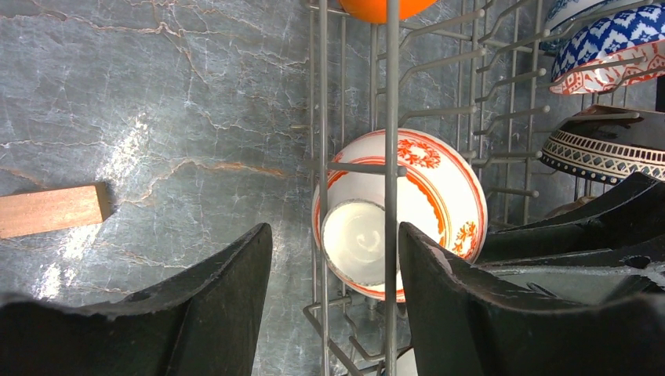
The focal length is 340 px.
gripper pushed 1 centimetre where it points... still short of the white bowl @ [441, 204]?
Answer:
yep
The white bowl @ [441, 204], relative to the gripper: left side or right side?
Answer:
right
